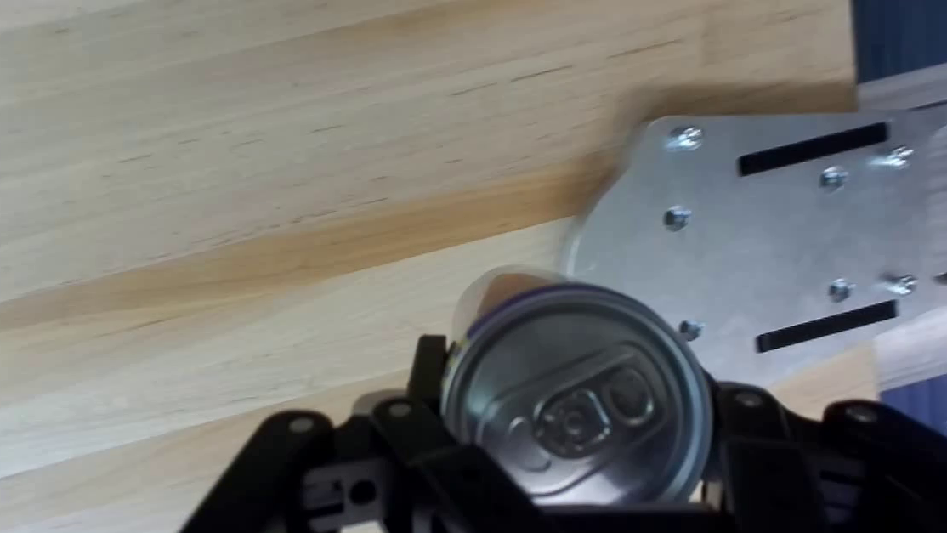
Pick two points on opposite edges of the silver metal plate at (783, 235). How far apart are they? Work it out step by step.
Actual size ≈ 16.3 cm
Opposite edges: (761, 116), (776, 380)
Size in the image = √((776 - 761)² + (380 - 116)²) = 264 px
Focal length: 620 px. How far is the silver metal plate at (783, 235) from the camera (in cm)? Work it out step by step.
Depth = focal length × actual size / size in the image = 620 × 16.3 / 264 = 38.3 cm
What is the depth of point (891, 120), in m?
0.37
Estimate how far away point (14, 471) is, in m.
0.37
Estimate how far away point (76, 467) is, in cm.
37.3
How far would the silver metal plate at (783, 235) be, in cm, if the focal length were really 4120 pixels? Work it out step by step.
Depth = focal length × actual size / size in the image = 4120 × 16.3 / 264 = 254.4 cm
